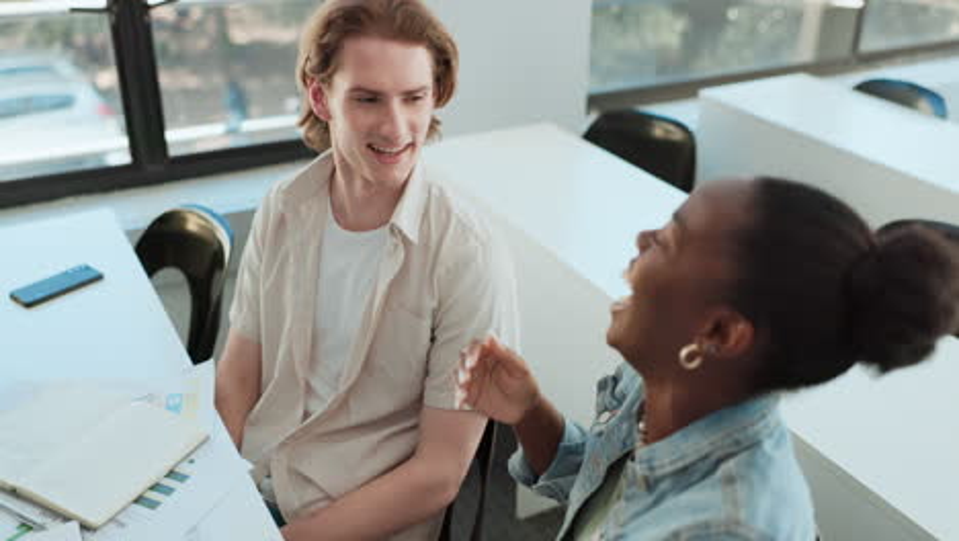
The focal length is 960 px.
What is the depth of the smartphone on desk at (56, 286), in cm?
201.8
